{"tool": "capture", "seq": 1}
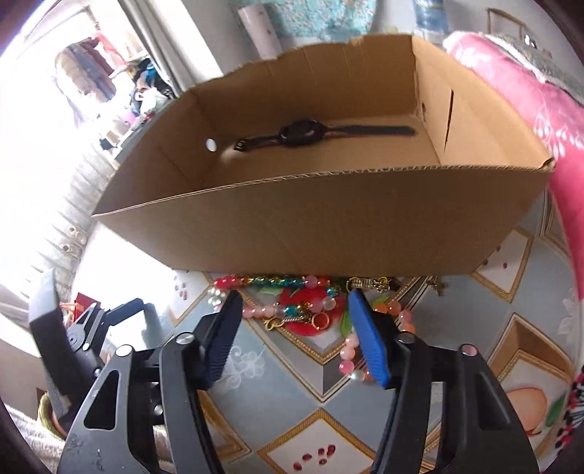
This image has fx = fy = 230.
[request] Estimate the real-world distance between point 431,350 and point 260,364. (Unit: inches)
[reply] approx. 4.9 in
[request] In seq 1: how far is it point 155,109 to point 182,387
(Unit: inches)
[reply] approx. 63.8 in
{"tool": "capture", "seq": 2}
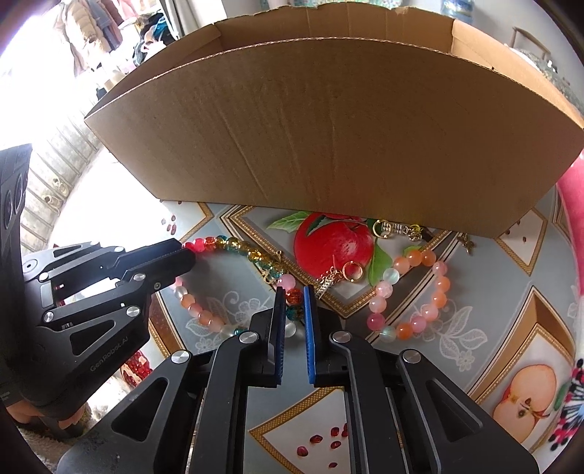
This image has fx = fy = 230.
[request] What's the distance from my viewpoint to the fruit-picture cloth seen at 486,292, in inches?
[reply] approx. 4.3 in
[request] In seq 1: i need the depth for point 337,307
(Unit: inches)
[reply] approx. 6.0 in
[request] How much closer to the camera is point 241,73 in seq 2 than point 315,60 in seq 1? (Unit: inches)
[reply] 5.4 in
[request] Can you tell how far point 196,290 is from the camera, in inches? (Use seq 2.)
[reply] approx. 5.8 in
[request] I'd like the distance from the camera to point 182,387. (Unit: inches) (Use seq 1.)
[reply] approx. 2.0 in
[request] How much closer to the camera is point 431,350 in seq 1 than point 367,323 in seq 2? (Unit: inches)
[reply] 2.1 in
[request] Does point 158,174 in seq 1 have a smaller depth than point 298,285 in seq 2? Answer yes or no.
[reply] no
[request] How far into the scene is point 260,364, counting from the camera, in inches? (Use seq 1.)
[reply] approx. 5.8 in
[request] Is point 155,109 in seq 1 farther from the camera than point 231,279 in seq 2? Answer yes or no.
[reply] yes
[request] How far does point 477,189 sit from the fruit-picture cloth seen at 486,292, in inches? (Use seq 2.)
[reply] approx. 2.8 in
